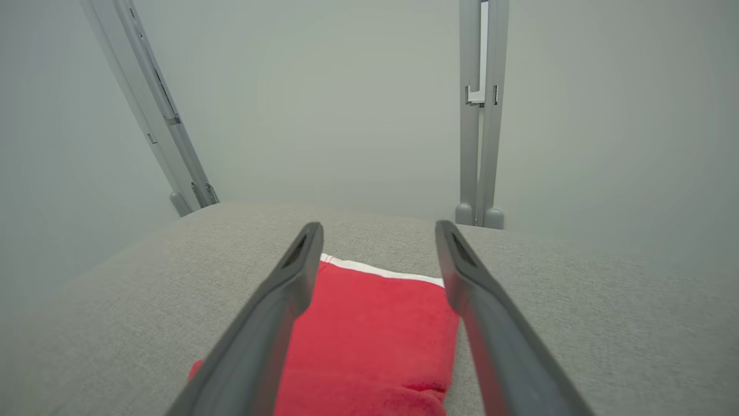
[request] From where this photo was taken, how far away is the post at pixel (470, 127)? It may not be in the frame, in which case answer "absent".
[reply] ~58.9 cm
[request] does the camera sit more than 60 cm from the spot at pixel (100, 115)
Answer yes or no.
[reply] yes
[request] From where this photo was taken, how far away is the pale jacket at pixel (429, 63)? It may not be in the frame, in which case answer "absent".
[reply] absent
